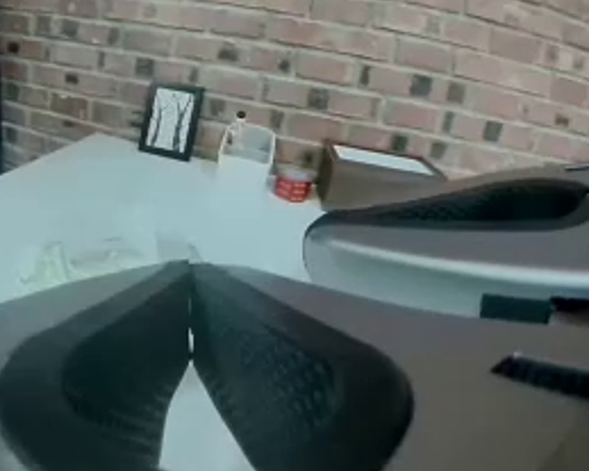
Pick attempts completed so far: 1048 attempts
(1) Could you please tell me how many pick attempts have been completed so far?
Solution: 1048 attempts
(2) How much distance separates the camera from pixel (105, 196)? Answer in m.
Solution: Maybe 0.464 metres.
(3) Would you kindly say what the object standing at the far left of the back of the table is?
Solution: A framed picture
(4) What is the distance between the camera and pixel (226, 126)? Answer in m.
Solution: It's 0.658 metres away.
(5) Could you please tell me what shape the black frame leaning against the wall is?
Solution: Rectangular
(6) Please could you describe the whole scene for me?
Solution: A white table stands against a brick wall, with a few items lined up along its back edge, including a black-framed picture, a whitish container, a small red item and a brown box. Something clear and crumpled-looking lies on the left side of the table. Dark, textured gripper fingers fill much of the foreground, and another grey and black gripper part reaches in from the right.
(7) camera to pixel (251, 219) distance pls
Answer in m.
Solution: Approximately 0.536 metres.
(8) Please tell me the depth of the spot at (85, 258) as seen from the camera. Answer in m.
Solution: Roughly 0.248 metres.
